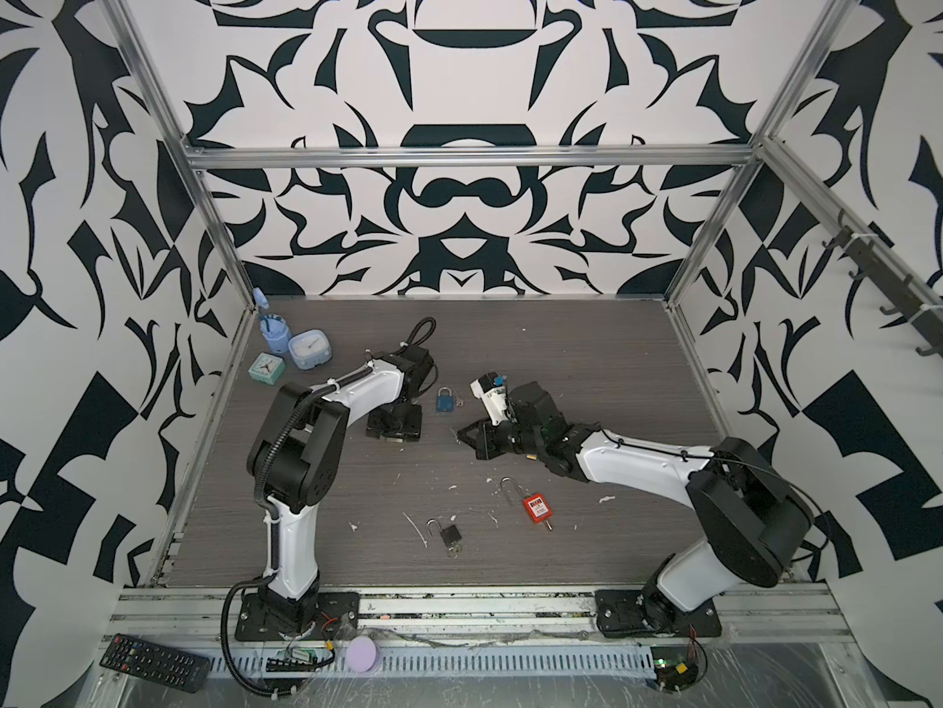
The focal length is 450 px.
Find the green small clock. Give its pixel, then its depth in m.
(265, 367), 1.057 m
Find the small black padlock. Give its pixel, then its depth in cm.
(451, 536), 83.9 cm
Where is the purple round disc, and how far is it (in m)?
(362, 654), 0.643 m
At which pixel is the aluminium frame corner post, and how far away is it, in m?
(195, 174), 0.970 m
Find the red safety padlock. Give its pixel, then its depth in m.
(536, 505), 0.862 m
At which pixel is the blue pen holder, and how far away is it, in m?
(276, 333), 1.061 m
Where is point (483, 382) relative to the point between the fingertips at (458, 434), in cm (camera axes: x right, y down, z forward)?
4.4, -10.6, -5.9
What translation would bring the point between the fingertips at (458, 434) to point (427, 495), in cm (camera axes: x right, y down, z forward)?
-6.2, 13.0, 3.1
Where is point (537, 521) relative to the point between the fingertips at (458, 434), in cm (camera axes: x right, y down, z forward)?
15.0, 16.3, -1.5
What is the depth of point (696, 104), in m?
0.897
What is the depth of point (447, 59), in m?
0.830
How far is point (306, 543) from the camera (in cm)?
62.0
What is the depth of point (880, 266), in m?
0.659
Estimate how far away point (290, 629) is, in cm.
68.6
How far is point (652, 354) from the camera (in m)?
1.131
